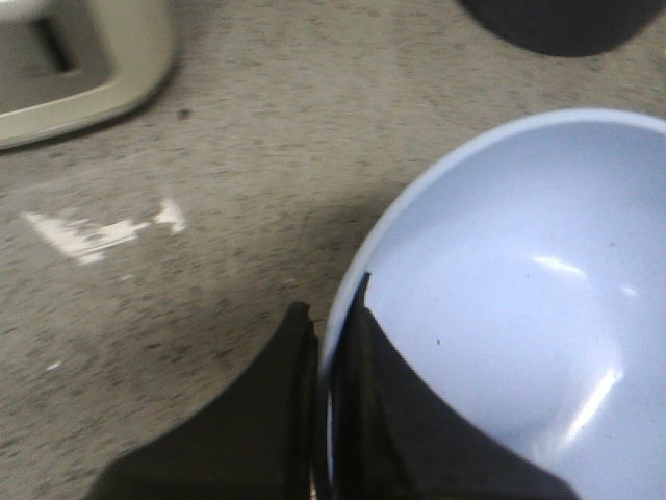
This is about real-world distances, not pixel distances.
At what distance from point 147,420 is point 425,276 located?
5.76 inches

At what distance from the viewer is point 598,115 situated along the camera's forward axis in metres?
0.131

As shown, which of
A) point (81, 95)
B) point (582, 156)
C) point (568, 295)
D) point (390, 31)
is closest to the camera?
point (582, 156)

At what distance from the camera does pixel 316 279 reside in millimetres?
259

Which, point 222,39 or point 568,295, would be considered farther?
point 222,39

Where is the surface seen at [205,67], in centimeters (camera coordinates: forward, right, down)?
(29.2, -7.3, -9.1)

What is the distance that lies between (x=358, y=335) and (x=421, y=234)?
0.056 metres

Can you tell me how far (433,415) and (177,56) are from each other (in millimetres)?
270

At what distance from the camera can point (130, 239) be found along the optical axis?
0.253m

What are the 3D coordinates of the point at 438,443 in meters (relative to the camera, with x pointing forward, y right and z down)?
(0.068, 0.014, 0.029)

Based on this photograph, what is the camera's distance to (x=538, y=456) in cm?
16.4

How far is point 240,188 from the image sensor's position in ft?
0.886

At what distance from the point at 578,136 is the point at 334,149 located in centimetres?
16.2

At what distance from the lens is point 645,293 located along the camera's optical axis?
0.165 meters

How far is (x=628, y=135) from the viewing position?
5.40 inches

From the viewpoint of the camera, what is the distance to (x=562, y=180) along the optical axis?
154 mm

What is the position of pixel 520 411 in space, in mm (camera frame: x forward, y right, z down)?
(165, 60, 59)

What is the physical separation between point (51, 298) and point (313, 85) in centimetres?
17.6

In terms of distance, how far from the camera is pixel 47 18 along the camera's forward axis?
0.607 feet

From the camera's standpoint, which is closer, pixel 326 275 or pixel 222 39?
pixel 326 275

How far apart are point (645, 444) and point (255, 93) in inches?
9.46

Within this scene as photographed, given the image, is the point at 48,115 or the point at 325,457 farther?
the point at 48,115

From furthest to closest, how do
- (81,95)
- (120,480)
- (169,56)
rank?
(169,56), (81,95), (120,480)
